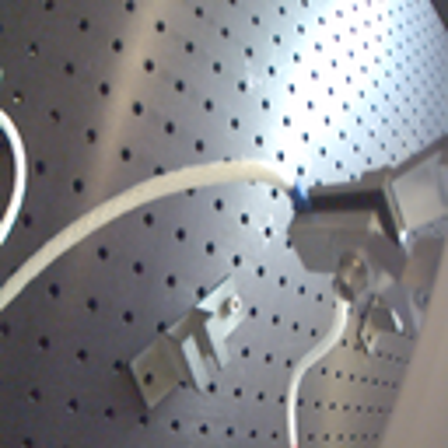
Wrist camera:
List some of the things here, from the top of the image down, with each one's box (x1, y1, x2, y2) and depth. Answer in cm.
- metal bracket: [130, 276, 245, 410], 21.8 cm
- metal bracket: [360, 298, 402, 354], 37.0 cm

